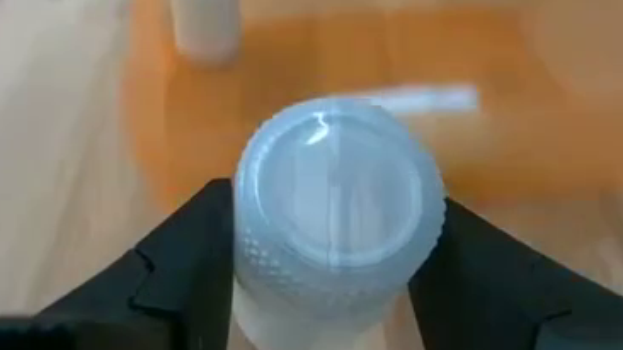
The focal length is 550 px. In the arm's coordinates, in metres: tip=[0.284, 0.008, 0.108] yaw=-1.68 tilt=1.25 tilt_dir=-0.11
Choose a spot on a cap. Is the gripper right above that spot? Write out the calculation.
Cap: at (337, 189)
Spot straight below the gripper: (327, 213)
Offset right in the picture ≈ 0.000 m
Offset up in the picture ≈ -0.014 m (measured in the arm's xy plane; from this camera angle, the point appears above the landing spot)
Picture right, in the arm's axes = (cos(yaw), sin(yaw)) = (cos(-1.68), sin(-1.68)) = (-0.109, -0.994)
Picture up, in the arm's axes = (-sin(yaw), cos(yaw)) = (0.994, -0.109)
Move = offset right × picture right + offset up × picture up = 0.000 × (-0.109, -0.994) + (-0.014) × (0.994, -0.109) = (-0.014, 0.002) m
New position = tip + move = (0.284, 0.008) + (-0.014, 0.002) = (0.270, 0.010) m
Length of the move = √((-0.014)² + 0.002²) = 0.014 m
Lined up (within 0.02 m)? 0.014 < 0.02, so yes
